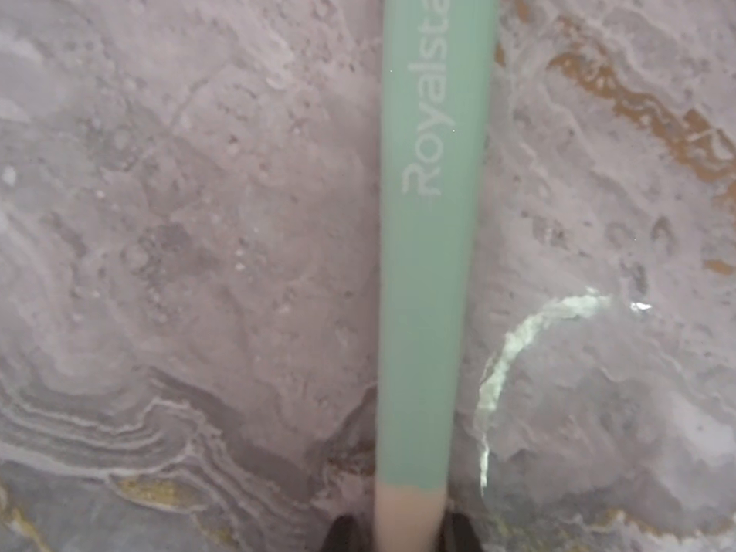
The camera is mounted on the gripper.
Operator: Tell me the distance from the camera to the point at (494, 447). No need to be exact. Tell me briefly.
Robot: 10 centimeters.
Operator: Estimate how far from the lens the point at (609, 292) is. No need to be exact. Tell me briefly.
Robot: It's 10 centimeters away.
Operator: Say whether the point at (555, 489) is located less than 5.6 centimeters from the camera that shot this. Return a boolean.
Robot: false
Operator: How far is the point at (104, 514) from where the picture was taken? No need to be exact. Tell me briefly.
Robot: Roughly 10 centimeters.
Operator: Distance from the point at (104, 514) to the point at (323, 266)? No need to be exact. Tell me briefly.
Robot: roughly 6 centimeters
